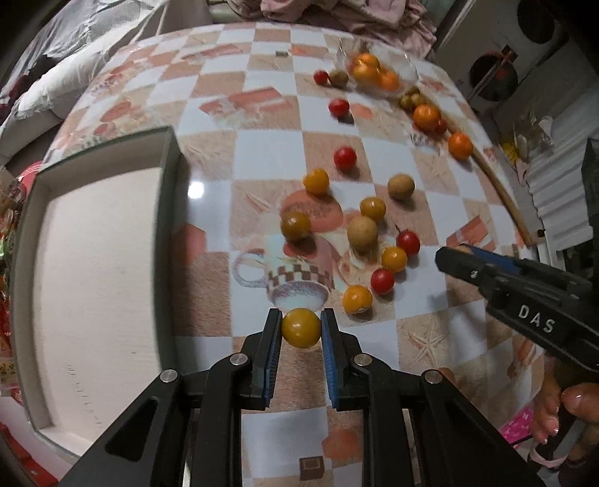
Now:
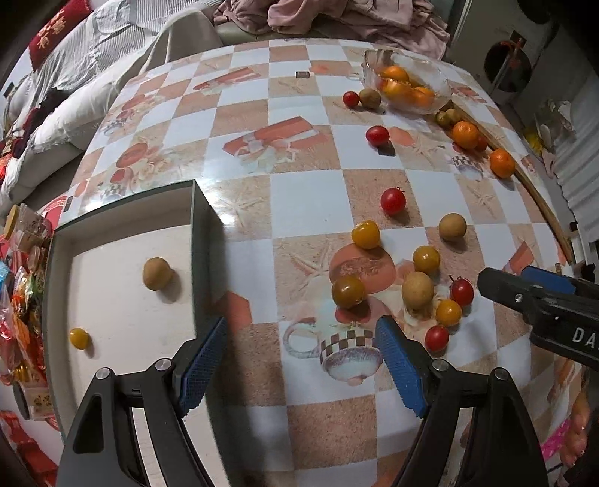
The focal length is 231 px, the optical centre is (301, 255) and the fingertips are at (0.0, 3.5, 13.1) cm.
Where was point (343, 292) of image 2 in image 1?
[290, 223]
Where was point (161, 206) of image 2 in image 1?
[136, 150]
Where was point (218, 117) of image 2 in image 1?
[199, 83]
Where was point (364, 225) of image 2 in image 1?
[315, 172]
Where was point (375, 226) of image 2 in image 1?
[325, 174]
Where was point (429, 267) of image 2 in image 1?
[375, 214]
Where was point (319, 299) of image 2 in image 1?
[269, 234]
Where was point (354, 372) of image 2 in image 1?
[299, 305]
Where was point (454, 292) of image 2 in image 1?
[400, 241]
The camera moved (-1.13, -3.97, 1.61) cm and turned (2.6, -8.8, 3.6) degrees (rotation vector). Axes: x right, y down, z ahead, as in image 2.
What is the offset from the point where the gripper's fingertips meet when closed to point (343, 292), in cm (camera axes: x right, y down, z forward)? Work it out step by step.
Same point in image 1: (290, 223)
Lens distortion: small
Without the rotation = (290, 223) rotated by (-2.6, 8.8, -3.6) degrees = (324, 233)
Parallax in y = 233 − 292 = -59 px
Pixels from centre = 233 − 255 = -22 px
Depth = (focal length × move down − pixels from centre × move ahead) / parallax = (231 × (-3.97) − (-22) × 1.61) / (-59) = (-917.07 − (-35.42)) / (-59) = -881.65 / (-59) = 14.9 cm
Right of the camera = (x − centre x) × depth / focal length = (343 − 301) × 14.9 / 231 = 2.7 cm
Down from the camera = (y − centre y) × depth / focal length = (292 − 255) × 14.9 / 231 = 2.4 cm
From the fingertips = (right, down, depth) − fingertips = (2.7, 2.4, 14.9) − (0.0, 3.5, 13.1) = (2.7, -1.1, 1.8) cm
Is that point where the fingertips would close? no
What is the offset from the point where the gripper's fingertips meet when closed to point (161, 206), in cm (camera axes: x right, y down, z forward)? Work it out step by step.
Same point in image 1: (136, 150)
Lens distortion: too large to triangulate
Estimated depth ≈ 17.3 cm
Right of the camera ≈ -12.4 cm
Down from the camera ≈ -4.4 cm
From the fingertips = (right, down, depth) − fingertips = (-12.4, -4.4, 17.3) − (0.0, 3.5, 13.1) = (-12.4, -7.9, 4.2) cm
Is that point where the fingertips would close? no
